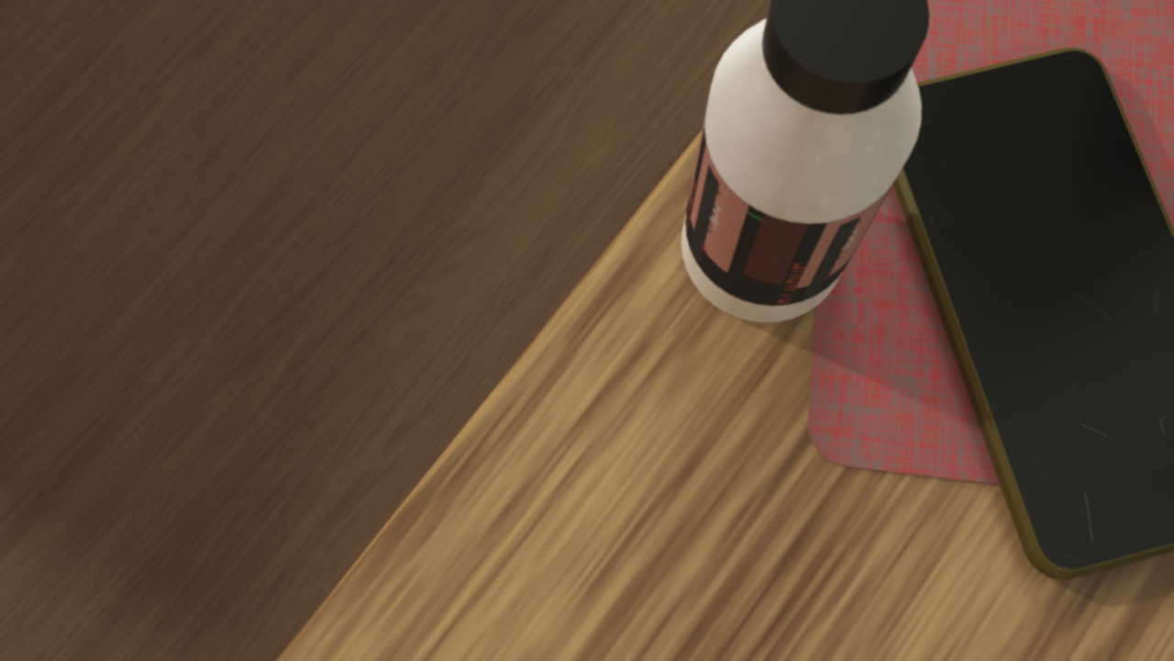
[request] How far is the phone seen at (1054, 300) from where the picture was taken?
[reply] 347 mm
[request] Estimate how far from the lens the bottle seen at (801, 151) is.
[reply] 261 mm
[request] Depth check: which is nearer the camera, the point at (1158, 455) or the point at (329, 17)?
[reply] the point at (1158, 455)
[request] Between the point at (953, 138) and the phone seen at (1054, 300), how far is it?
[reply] 54 mm
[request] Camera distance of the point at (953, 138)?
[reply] 361 mm
